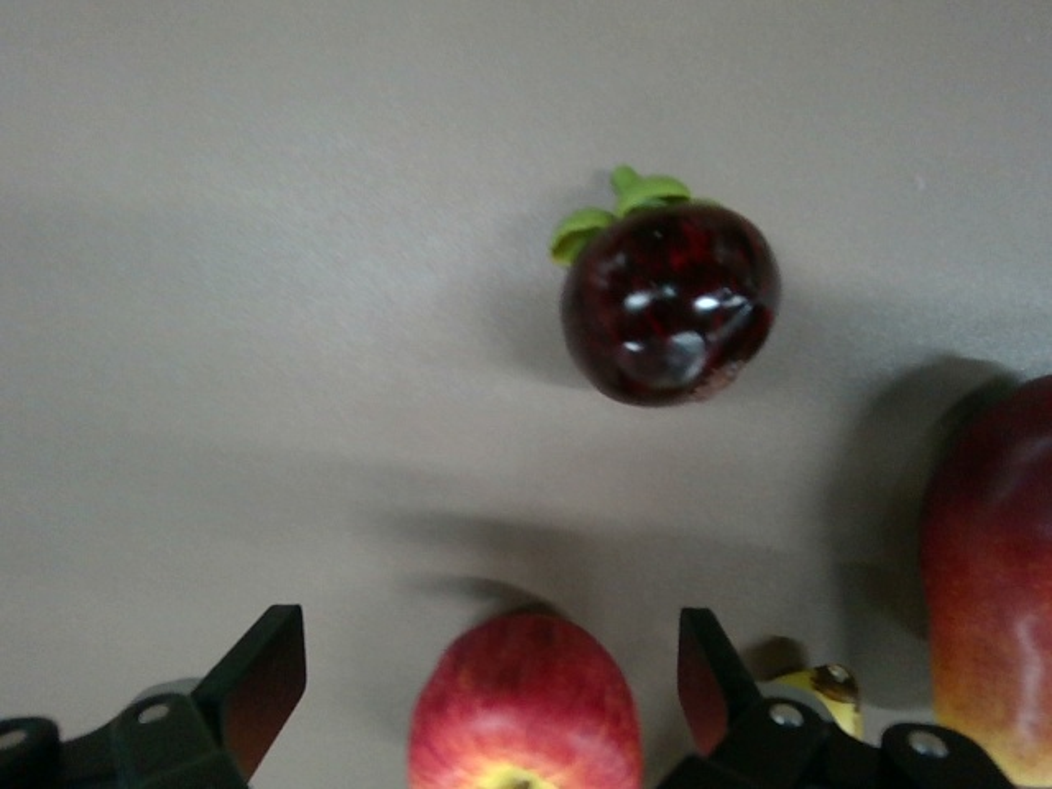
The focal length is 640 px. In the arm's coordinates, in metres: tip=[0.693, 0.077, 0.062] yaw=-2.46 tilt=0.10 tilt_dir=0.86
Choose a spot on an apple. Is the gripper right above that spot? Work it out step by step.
Apple: at (521, 714)
Where the gripper would land: (520, 554)
Error right in the image ~ 0.006 m
Error up in the image ~ -0.024 m
Image right, in the arm's axes = (cos(yaw), sin(yaw)) = (cos(-2.46), sin(-2.46)) = (-0.777, -0.630)
Image up, in the arm's axes = (-sin(yaw), cos(yaw)) = (0.630, -0.777)
Move = error right * image right + error up * image up = 0.006 * (-0.777, -0.630) + (-0.024) * (0.630, -0.777) = (-0.020, 0.015) m
Goal = tip + move = (0.693, 0.077) + (-0.020, 0.015) = (0.673, 0.092) m
Distance to move = sqrt((-0.020)**2 + 0.015**2) = 0.025 m
Lined up (within 0.02 m)? 0.025 >= 0.02, so no
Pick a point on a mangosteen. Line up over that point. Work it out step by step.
Mangosteen: at (664, 303)
Where the gripper would land: (520, 554)
Error right in the image ~ 0.046 m
Error up in the image ~ 0.087 m
Image right, in the arm's axes = (cos(yaw), sin(yaw)) = (cos(-2.46), sin(-2.46)) = (-0.777, -0.630)
Image up, in the arm's axes = (-sin(yaw), cos(yaw)) = (0.630, -0.777)
Move = error right * image right + error up * image up = 0.046 * (-0.777, -0.630) + 0.087 * (0.630, -0.777) = (0.019, -0.097) m
Goal = tip + move = (0.693, 0.077) + (0.019, -0.097) = (0.712, -0.020) m
Distance to move = sqrt(0.019**2 + (-0.097)**2) = 0.099 m
Lined up already (within 0.02 m)? 0.099 >= 0.02, so no
